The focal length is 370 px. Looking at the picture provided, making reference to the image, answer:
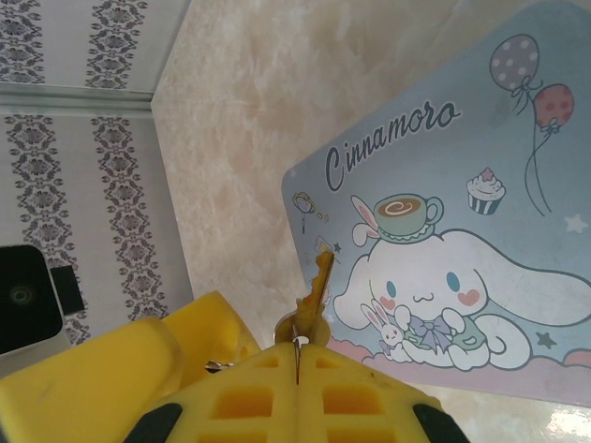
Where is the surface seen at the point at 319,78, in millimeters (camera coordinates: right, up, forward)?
(21, 121, 311)

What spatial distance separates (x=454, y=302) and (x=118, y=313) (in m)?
0.640

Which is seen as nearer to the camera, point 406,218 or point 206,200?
point 406,218

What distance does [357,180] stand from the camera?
186 millimetres

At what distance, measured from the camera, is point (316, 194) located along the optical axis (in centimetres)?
21.5

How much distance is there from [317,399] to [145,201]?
2.395 feet

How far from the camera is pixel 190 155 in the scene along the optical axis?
22.89 inches

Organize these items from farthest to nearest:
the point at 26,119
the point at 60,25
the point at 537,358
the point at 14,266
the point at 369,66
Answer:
the point at 26,119, the point at 60,25, the point at 369,66, the point at 14,266, the point at 537,358

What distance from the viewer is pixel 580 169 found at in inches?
4.32

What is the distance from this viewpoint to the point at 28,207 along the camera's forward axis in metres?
0.621

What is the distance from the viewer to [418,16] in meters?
0.229

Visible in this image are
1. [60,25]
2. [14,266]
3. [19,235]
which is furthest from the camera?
[19,235]

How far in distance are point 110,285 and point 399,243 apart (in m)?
0.625

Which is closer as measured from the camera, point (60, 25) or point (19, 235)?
point (60, 25)

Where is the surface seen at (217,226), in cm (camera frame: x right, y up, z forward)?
(-11.2, -0.7, 53.2)

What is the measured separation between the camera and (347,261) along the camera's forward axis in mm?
202

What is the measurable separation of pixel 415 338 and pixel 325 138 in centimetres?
19.4

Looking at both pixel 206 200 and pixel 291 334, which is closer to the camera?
pixel 291 334

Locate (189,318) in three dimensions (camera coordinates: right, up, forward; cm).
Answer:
(-3.3, -3.0, 11.5)

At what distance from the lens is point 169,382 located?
0.083 m

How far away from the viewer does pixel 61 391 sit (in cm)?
7.9

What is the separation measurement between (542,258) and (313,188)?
124mm

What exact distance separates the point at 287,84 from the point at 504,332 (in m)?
0.288
